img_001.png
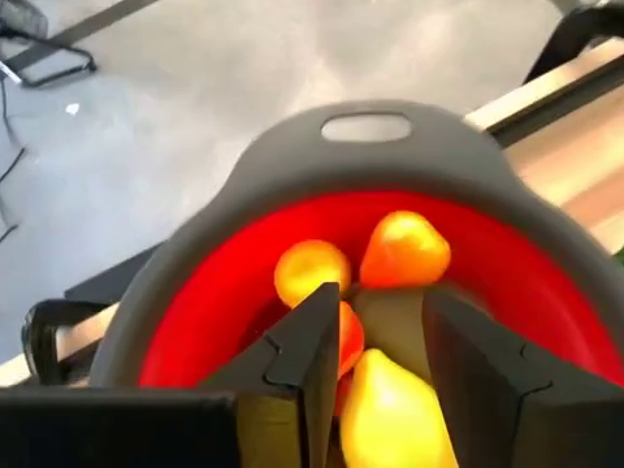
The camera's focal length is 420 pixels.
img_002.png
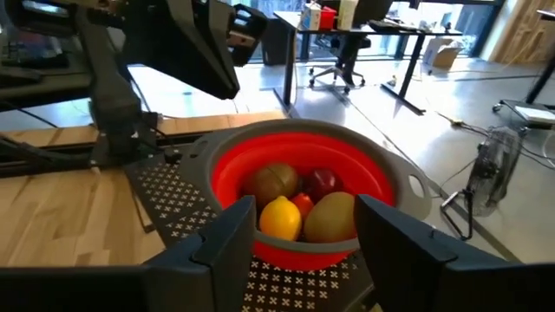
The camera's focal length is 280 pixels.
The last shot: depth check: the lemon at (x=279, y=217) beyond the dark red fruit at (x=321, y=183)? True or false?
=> false
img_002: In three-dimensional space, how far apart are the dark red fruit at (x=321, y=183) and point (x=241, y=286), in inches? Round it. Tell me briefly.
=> Approximately 10 inches.
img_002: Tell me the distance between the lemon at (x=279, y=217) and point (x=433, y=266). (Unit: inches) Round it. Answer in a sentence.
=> My estimate is 9 inches.
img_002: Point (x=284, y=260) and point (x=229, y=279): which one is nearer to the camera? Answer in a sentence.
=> Point (x=229, y=279) is closest.
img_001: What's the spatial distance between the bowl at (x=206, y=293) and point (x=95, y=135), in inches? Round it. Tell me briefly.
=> About 59 inches.
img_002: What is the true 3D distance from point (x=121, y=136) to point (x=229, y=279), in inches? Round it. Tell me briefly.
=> Close to 24 inches.
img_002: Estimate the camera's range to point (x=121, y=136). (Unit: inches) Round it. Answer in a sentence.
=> Its depth is about 23 inches.
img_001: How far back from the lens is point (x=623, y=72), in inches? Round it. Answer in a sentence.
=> I'd say 14 inches.
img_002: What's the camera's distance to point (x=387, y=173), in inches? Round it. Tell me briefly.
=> About 12 inches.
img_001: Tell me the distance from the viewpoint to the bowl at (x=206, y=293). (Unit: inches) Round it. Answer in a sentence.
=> Its depth is about 7 inches.
